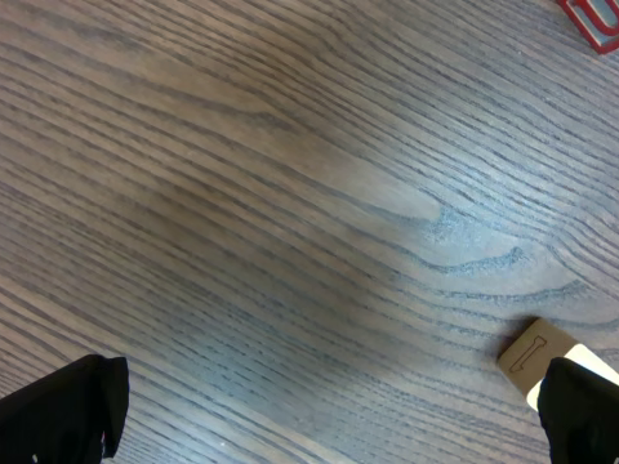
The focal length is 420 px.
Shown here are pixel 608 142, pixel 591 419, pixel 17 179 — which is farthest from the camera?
pixel 17 179

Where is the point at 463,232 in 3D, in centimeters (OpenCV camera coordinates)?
(6.7, 0.0, 18.2)

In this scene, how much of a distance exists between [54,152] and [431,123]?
170 mm

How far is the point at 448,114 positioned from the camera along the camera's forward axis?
178mm

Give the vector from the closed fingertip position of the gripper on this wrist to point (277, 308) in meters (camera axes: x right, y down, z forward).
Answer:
(-0.015, 0.001, 0.097)

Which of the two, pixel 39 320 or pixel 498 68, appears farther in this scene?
pixel 39 320

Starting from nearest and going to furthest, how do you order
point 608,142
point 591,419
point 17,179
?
point 591,419
point 608,142
point 17,179

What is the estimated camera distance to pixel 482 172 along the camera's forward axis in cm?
17.9

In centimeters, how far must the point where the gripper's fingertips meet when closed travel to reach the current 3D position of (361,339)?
9.9

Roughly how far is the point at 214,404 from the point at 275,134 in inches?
5.06

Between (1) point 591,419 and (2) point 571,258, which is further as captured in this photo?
(2) point 571,258

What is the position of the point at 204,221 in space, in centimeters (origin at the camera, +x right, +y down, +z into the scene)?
(-4.7, -0.5, 19.0)

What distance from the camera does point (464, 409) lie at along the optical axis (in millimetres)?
190

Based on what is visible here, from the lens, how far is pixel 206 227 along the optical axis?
0.190m

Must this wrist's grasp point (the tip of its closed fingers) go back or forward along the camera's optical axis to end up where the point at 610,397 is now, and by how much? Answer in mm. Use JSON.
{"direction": "back", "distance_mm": 24}

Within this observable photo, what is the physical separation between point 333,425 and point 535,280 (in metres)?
0.114

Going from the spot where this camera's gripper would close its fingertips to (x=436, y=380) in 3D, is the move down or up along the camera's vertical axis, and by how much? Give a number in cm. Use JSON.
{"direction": "down", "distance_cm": 3.4}

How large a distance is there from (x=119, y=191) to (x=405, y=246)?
0.131m

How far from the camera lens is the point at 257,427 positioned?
198mm

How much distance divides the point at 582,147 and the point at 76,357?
0.249 m

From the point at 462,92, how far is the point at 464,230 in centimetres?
5.9

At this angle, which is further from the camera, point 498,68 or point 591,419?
point 498,68

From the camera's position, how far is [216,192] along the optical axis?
0.618 ft

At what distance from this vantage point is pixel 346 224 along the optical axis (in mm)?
186

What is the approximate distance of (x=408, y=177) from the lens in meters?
0.182

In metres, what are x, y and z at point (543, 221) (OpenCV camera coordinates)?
(0.102, -0.005, 0.179)

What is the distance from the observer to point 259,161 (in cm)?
18.6
